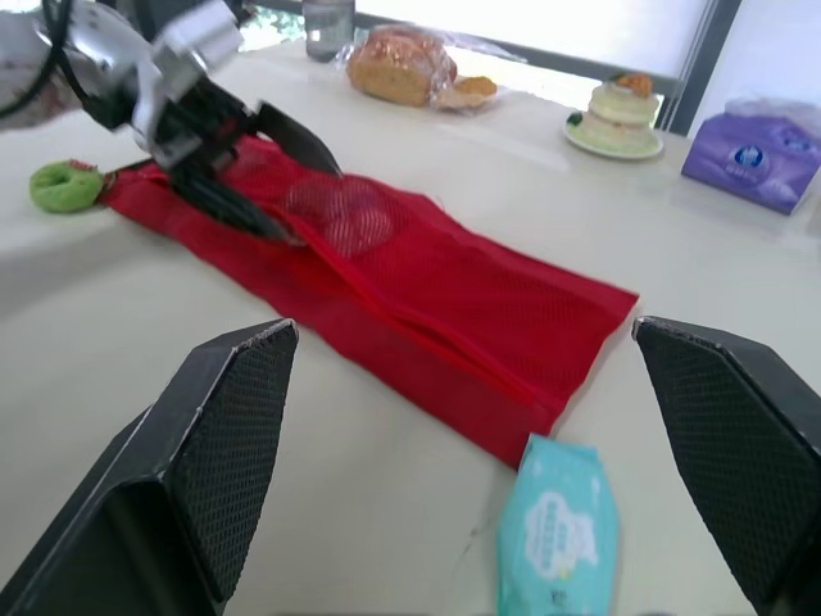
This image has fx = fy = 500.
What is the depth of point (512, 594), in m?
0.203
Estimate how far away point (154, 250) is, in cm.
39.2
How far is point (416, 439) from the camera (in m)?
0.272
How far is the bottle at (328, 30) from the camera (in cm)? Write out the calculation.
Actual span ~ 7.1 cm
Endpoints: (305, 30), (353, 30)
Apparent span = 353 - 305 = 48 px
Distance from the camera = focal length * actual span / apparent span = 500 * 7.1 / 48 = 74.0 cm
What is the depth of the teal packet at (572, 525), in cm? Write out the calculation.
Actual span ~ 5.3 cm
Endpoints: (500, 525), (618, 525)
Apparent span = 618 - 500 = 118 px
Distance from the camera = focal length * actual span / apparent span = 500 * 5.3 / 118 = 22.5 cm
